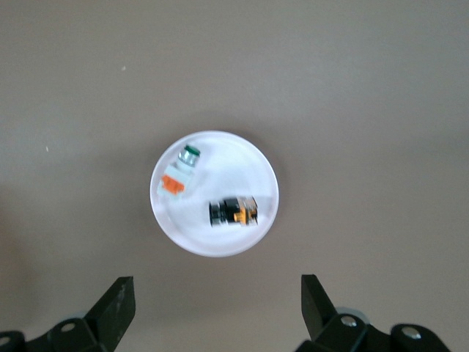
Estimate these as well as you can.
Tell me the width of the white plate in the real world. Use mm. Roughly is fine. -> roughly 183 mm
